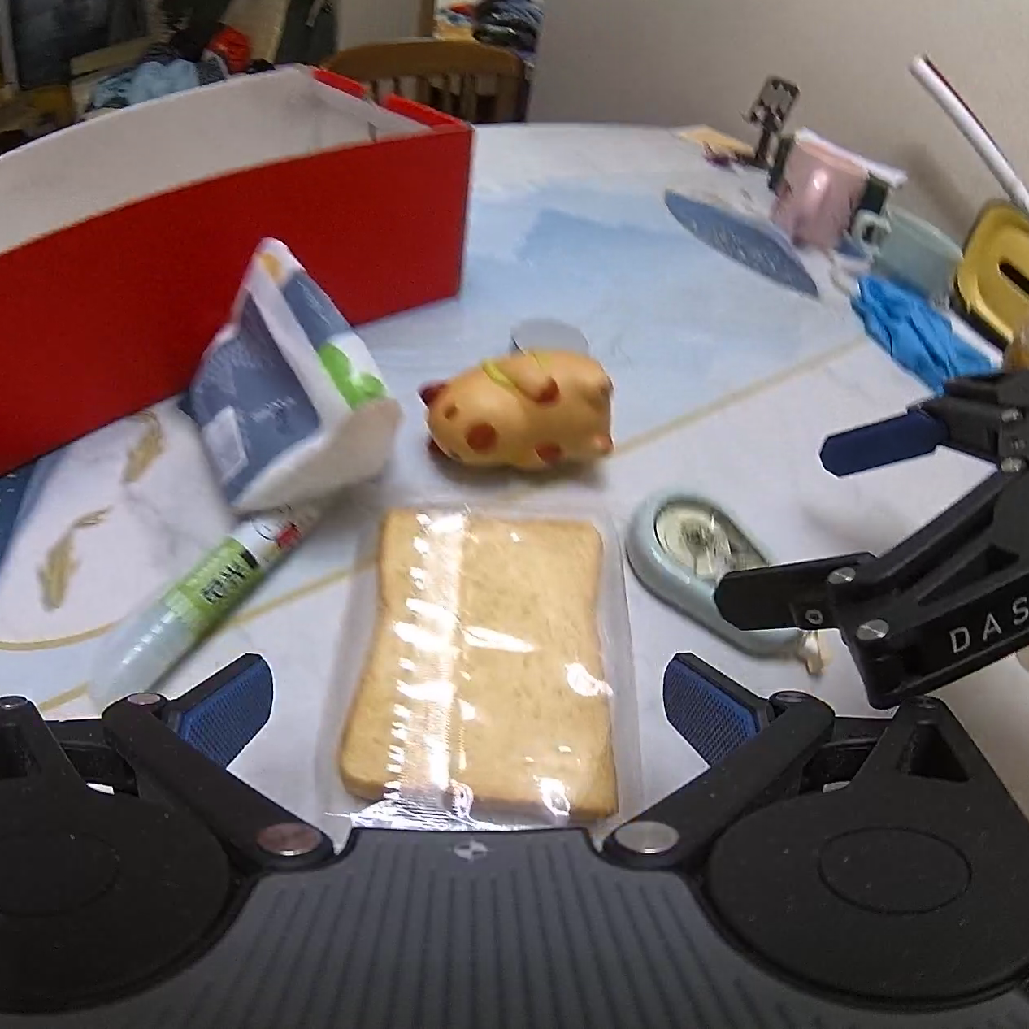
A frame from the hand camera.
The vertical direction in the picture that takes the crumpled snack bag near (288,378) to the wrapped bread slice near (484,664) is down.
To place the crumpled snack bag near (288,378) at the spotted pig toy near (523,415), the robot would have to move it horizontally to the right in the image.
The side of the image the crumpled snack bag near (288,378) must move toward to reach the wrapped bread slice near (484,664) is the right.
